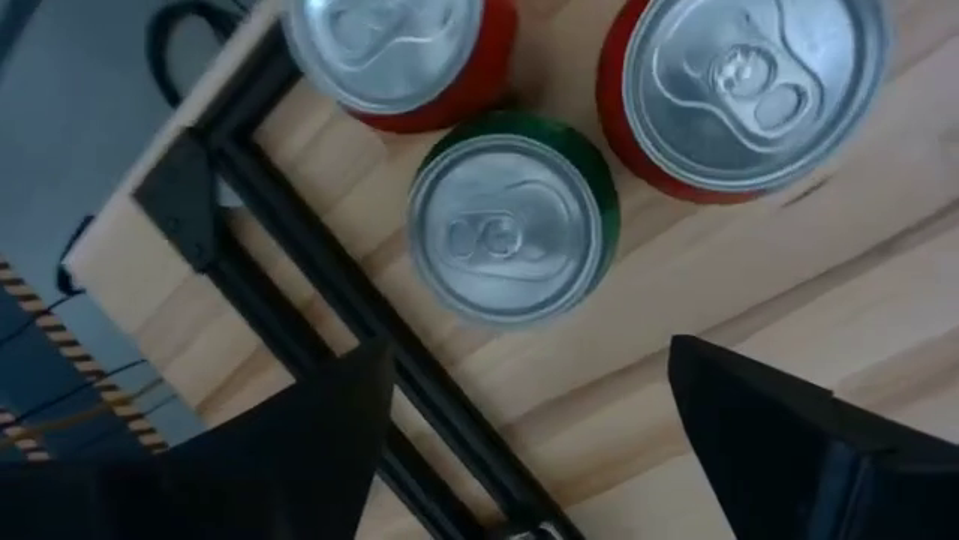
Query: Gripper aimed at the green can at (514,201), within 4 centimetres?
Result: Yes.
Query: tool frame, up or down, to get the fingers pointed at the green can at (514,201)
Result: Go up.
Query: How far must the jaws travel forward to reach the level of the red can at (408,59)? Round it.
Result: Approximately 4 centimetres.
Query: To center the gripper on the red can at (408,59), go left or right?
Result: That's left.
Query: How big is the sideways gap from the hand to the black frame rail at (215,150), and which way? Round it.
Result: 16 centimetres to the left, roughly.
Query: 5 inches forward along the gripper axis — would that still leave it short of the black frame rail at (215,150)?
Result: Yes.
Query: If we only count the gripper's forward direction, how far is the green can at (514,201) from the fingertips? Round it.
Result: I'd say 3 centimetres.
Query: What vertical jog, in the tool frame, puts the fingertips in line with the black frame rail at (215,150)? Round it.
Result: Go 3 centimetres up.
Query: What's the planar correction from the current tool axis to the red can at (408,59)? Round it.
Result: It's 3 centimetres to the left and 7 centimetres up.
